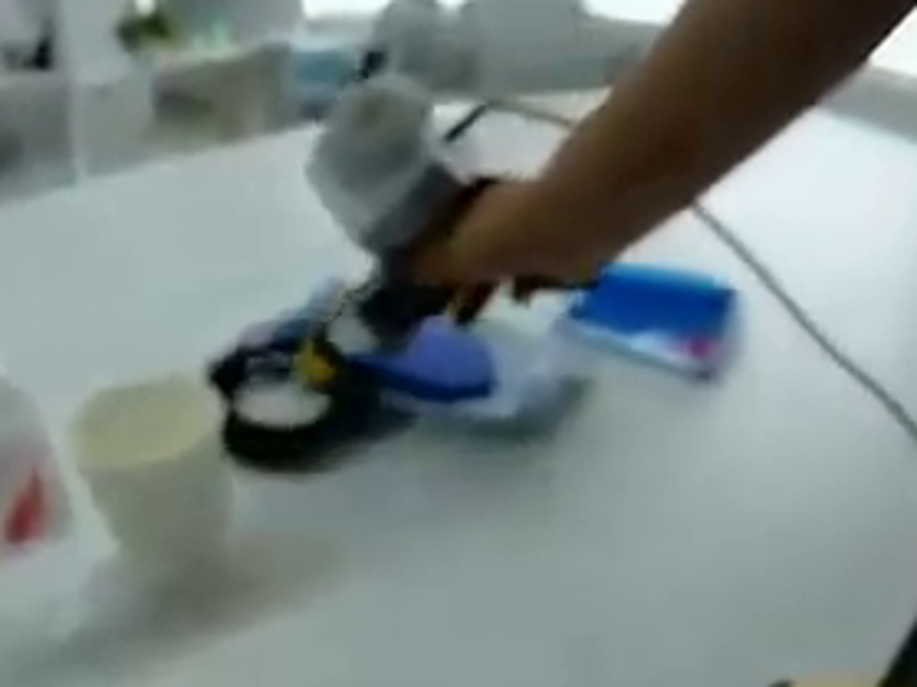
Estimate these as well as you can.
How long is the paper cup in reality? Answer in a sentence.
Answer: I make the paper cup about 9.3 centimeters.
